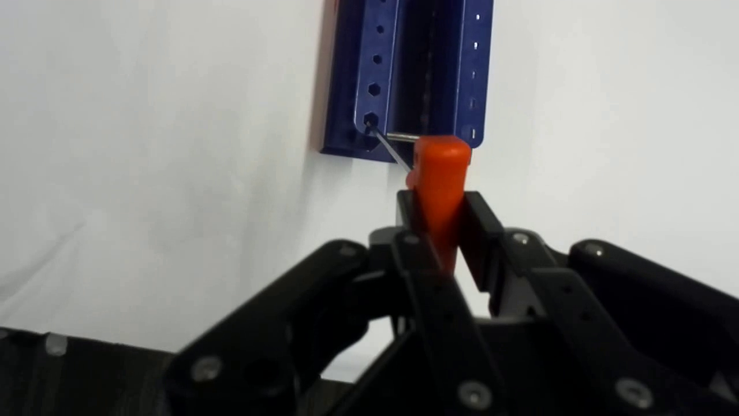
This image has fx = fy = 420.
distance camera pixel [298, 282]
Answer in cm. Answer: 10.5
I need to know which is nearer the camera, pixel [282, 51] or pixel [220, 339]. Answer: pixel [220, 339]
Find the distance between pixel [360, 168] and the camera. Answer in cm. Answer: 34.5
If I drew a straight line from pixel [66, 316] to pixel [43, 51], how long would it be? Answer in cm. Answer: 19.1
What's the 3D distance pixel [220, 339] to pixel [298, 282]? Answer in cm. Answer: 2.5
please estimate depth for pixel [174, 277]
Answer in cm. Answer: 31.0
